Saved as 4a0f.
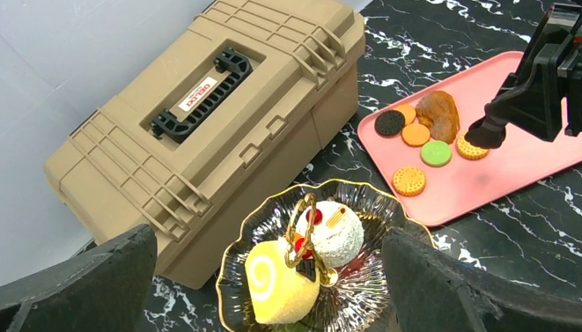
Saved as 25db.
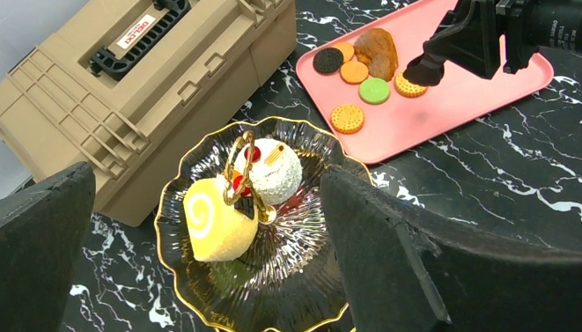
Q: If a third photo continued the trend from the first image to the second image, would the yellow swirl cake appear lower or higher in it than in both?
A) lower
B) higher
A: B
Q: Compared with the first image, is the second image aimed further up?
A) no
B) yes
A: A
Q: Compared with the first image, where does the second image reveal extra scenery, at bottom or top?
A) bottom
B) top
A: A
